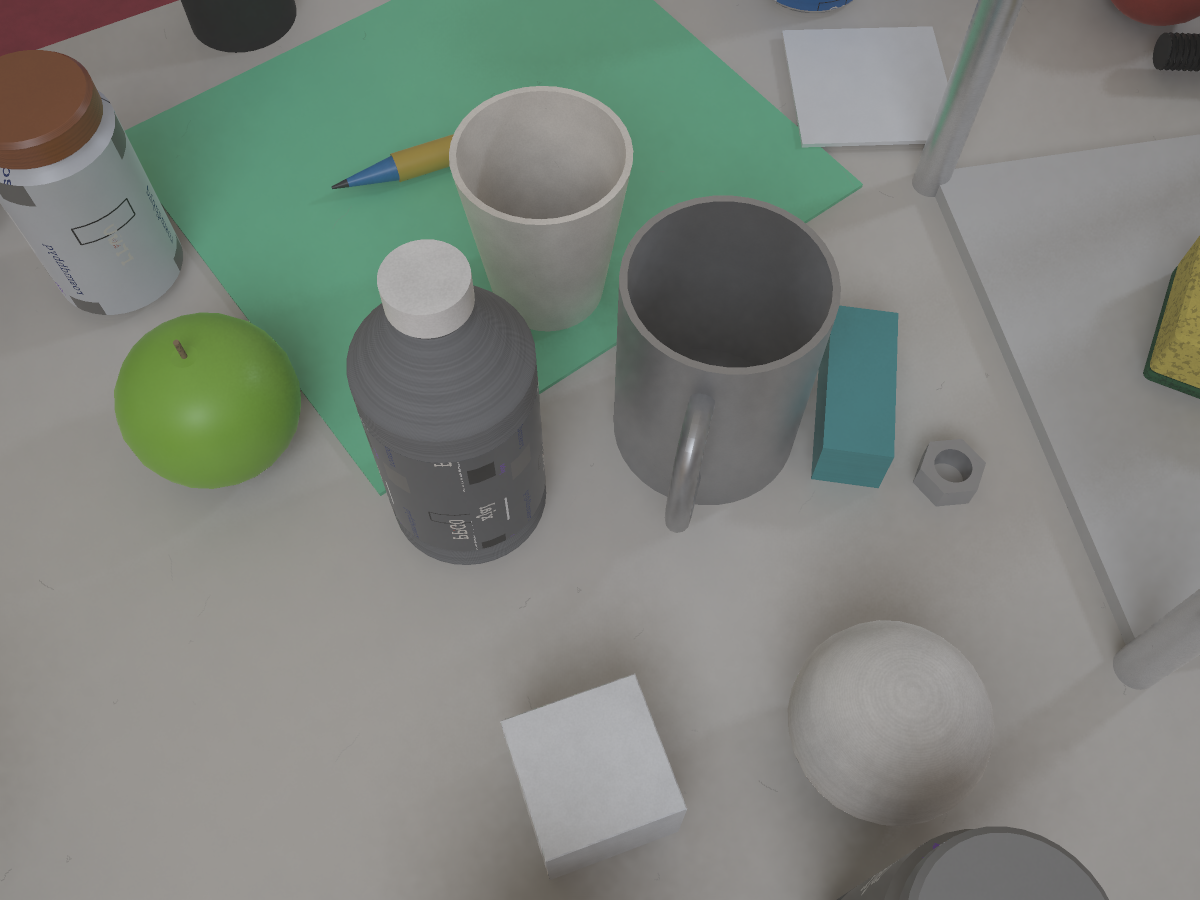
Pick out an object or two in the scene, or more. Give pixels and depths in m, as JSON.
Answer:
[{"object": "tile", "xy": [864, 84], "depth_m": 0.614}, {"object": "mug", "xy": [722, 314], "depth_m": 0.507}]

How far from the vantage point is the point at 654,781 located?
0.396m

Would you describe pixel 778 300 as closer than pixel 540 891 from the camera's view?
No

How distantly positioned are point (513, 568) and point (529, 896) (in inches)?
5.21

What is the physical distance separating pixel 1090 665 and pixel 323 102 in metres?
0.471

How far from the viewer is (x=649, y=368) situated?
42.3 centimetres

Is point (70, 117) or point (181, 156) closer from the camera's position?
point (70, 117)

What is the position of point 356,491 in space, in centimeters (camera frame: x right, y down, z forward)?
(-10.8, 1.8, 50.0)

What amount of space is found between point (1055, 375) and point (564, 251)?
23.6 cm

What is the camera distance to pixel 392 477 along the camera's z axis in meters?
0.425

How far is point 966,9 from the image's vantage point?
25.62 inches

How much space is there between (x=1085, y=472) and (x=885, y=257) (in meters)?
0.145

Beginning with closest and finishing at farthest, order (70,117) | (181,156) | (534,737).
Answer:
(534,737), (70,117), (181,156)

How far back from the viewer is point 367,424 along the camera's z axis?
1.307ft

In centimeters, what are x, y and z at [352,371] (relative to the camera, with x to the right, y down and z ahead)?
(-8.7, -2.7, 39.3)

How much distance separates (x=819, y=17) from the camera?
64.7 centimetres

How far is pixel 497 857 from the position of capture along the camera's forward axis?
0.427 m

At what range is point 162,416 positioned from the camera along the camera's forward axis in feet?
1.461
